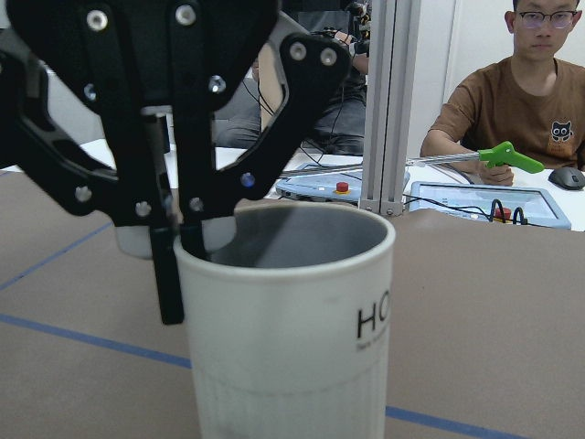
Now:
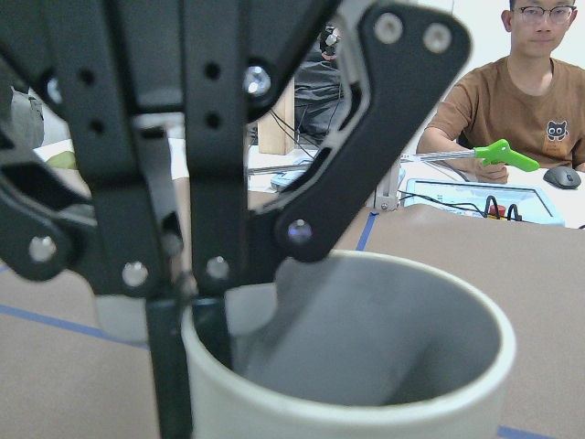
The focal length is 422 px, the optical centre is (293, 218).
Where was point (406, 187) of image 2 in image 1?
[411, 190]
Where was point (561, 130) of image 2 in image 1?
[566, 130]
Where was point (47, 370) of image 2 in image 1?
[60, 382]
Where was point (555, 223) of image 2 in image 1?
[561, 226]
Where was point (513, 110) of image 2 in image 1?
[517, 111]
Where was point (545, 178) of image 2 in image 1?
[550, 179]
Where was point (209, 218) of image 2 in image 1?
moved
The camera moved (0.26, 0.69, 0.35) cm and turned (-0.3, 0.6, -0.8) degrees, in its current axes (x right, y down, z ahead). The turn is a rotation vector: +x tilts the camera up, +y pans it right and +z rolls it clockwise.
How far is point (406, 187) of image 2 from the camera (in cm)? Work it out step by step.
Same point in image 1: (411, 190)
Lens distortion: small
Without the rotation = (411, 190) rotated by (0.3, -0.6, 0.8) degrees = (407, 189)
Disparity in y = 189 - 187 = 2 px, too small to triangulate
Depth ≈ 99.1 cm
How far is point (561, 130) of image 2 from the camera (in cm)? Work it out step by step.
Same point in image 1: (566, 130)
Lens distortion: small
Without the rotation = (566, 130) rotated by (0.3, -0.6, 0.8) degrees = (561, 132)
Disparity in y = 132 - 130 = 2 px, too small to triangulate
Depth ≈ 133.8 cm
